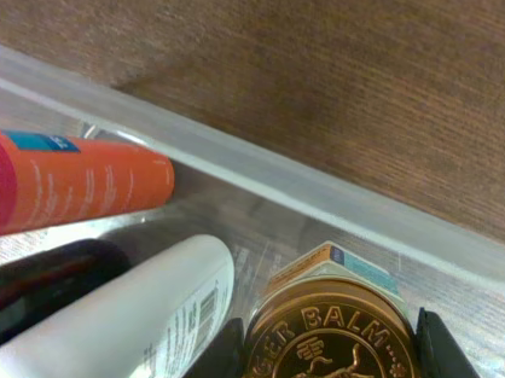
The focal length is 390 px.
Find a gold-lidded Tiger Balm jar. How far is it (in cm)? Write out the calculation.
Location: (330, 341)
Edges: (249, 329), (410, 329)
Span in the image = 410 - 249 = 161 px
True span ≈ 3.2 cm
Distance from the camera = focal length · true span / span in the image = 390 · 3.2 / 161 = 7.8 cm
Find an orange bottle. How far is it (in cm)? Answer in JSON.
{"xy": [13, 181], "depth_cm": 9.1}
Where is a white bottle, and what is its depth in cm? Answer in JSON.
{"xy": [97, 362], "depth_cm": 8.2}
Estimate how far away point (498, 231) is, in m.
0.15
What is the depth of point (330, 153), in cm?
15.9
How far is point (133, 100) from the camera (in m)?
0.17
